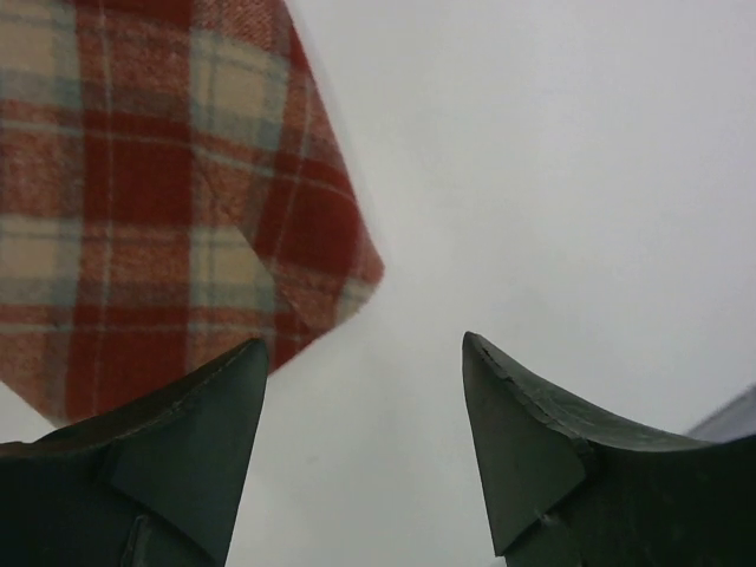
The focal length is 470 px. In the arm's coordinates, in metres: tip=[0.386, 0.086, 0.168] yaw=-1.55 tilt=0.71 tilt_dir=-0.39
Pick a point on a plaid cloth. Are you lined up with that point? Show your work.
Plaid cloth: pixel (182, 223)
Spot straight below the gripper: (301, 273)
Offset right in the image ≈ -0.059 m
Offset up in the image ≈ 0.030 m
Image right, in the arm's axes = (cos(yaw), sin(yaw)) = (cos(-1.55), sin(-1.55)) = (0.021, -1.000)
Image up, in the arm's axes = (-sin(yaw), cos(yaw)) = (1.000, 0.021)
Move = offset right * image right + offset up * image up = -0.059 * (0.021, -1.000) + 0.030 * (1.000, 0.021) = (0.029, 0.060) m
Target = tip + move = (0.386, 0.086) + (0.029, 0.060) = (0.415, 0.146) m
Length of the move = sqrt(0.029^2 + 0.060^2) = 0.067 m
Lined up (within 0.02 m)? 0.067 >= 0.02, so no
